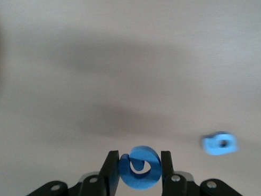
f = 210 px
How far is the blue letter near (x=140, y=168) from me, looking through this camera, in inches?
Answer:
Estimated at 5.9 inches.
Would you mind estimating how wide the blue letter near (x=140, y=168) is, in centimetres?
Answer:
Probably around 3.1 centimetres.
